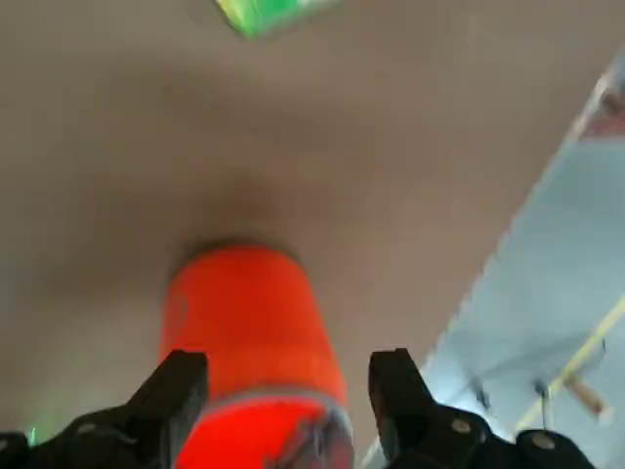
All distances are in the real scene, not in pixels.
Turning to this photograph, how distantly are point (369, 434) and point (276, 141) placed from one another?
0.612 meters

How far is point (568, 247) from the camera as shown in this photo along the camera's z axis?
176.3 centimetres

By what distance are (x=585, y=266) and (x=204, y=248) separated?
2043 mm

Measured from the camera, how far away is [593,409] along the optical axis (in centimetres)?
220.4

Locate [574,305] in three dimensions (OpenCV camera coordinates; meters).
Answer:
(1.378, 0.355, 1.990)

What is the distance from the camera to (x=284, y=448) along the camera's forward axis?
35.5cm

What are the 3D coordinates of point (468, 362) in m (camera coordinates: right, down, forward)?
(0.821, 0.664, 2.019)

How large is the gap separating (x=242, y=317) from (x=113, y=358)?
0.261 meters

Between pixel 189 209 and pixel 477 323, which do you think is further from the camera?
pixel 477 323

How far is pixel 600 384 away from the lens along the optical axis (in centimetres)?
247.8

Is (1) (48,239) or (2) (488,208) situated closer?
(1) (48,239)

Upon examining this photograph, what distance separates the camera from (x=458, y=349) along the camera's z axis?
1945mm

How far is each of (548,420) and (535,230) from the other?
146.3 centimetres

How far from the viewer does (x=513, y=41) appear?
0.401 meters

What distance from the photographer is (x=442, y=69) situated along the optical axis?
0.398 meters

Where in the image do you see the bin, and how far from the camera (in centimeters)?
[254,322], 32.9 centimeters

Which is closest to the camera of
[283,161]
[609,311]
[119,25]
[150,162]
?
[119,25]

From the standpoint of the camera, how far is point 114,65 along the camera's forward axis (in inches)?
12.78
